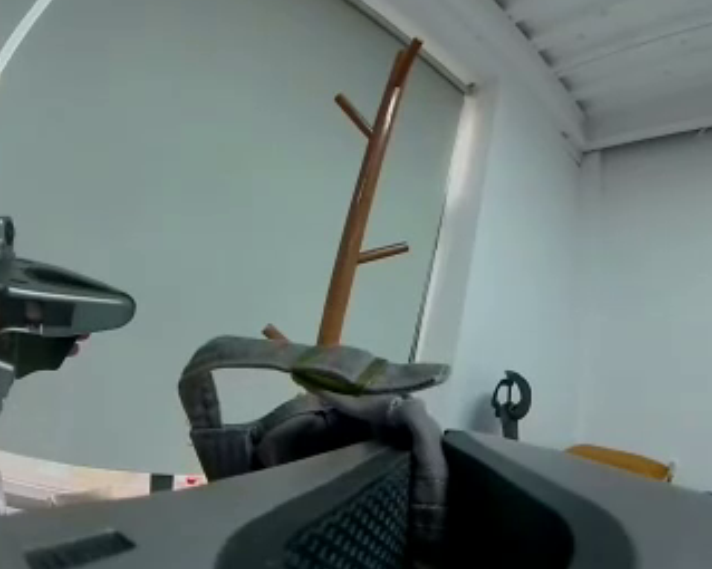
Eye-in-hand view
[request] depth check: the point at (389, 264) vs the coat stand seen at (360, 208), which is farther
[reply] the point at (389, 264)
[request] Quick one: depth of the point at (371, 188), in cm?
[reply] 53.6 centimetres
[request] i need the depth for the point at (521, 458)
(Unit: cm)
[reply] 8.2 centimetres
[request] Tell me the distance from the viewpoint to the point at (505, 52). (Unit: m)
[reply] 1.590 metres
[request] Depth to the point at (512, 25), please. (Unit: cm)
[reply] 155.1 centimetres
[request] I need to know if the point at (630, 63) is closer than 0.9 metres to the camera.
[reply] nope
